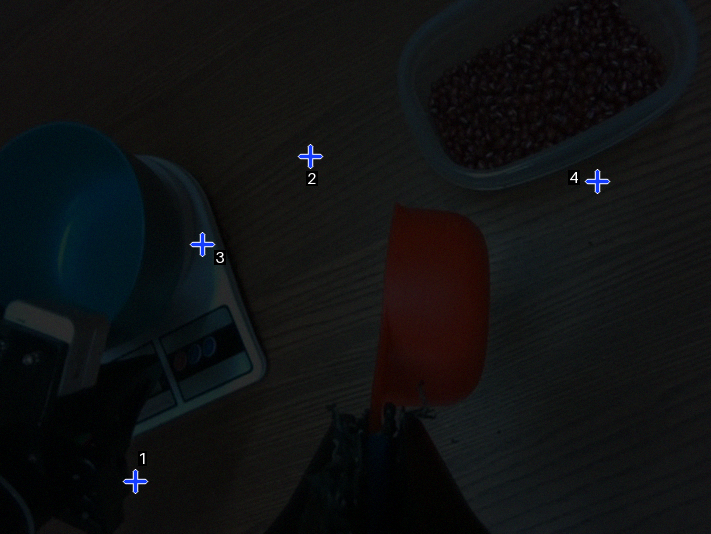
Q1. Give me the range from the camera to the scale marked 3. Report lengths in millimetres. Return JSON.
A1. {"answer_mm": 386}

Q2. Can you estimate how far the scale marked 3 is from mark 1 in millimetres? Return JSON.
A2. {"answer_mm": 207}

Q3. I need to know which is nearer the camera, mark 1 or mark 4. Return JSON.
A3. {"answer": "mark 4"}

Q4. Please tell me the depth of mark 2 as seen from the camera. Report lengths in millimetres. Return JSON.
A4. {"answer_mm": 392}

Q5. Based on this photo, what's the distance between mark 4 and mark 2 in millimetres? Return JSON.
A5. {"answer_mm": 217}

